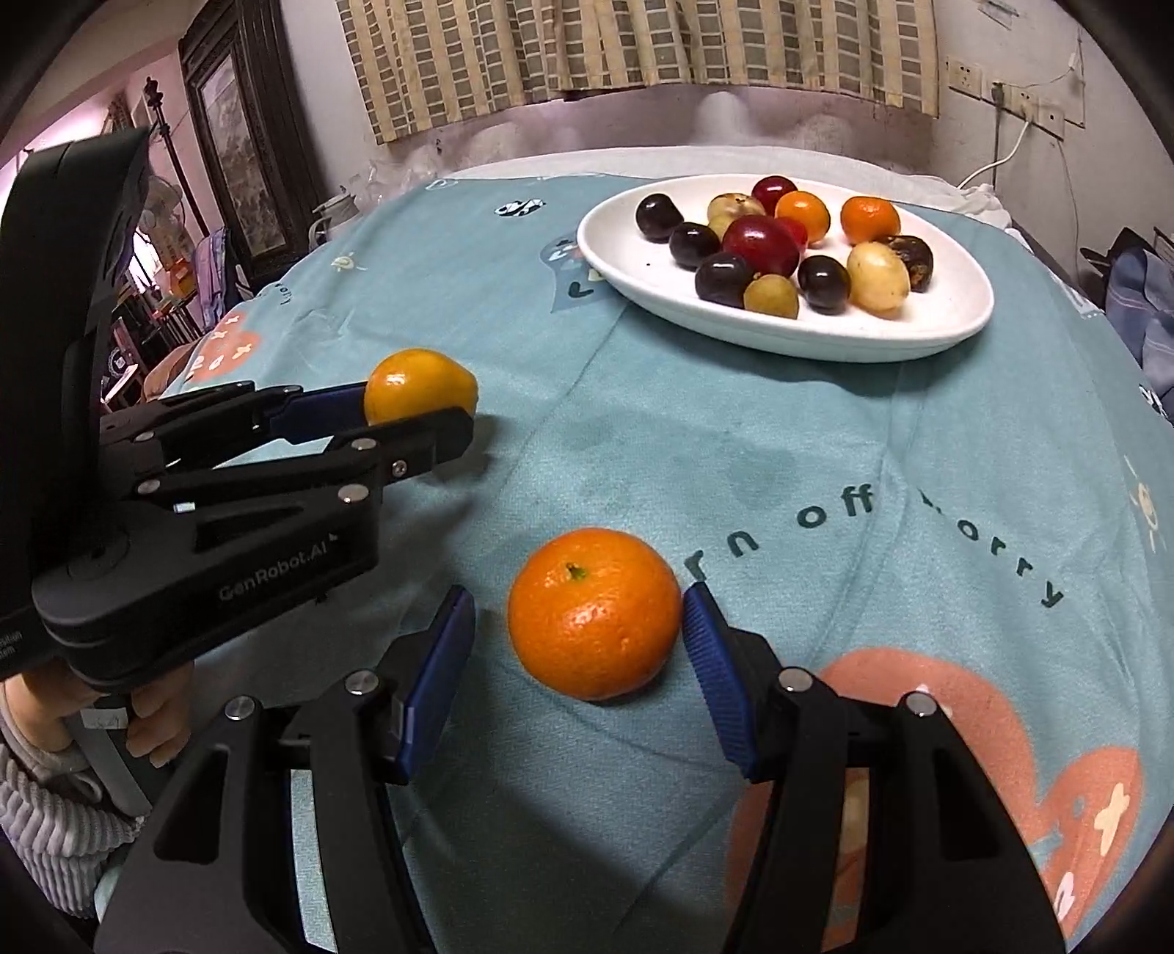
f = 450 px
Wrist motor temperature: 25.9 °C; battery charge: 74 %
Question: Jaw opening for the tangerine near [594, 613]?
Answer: about 1.7 inches

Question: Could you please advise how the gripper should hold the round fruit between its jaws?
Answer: Close the jaws slowly and evenly around its sides, using only light pressure so the skin isn't bruised.

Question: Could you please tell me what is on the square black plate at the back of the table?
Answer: The plate is actually white and rounded; it holds assorted fruit-like items.

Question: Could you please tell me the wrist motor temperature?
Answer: The wrist motor temperature is 25.9 °C.

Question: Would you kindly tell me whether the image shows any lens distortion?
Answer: Yes, the view has a wide-angle, fisheye look with dark, curved corners.

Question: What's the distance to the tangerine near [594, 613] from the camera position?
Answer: about 3.8 inches

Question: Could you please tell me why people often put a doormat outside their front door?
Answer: It lets people wipe dirt and moisture off their shoes before coming inside.

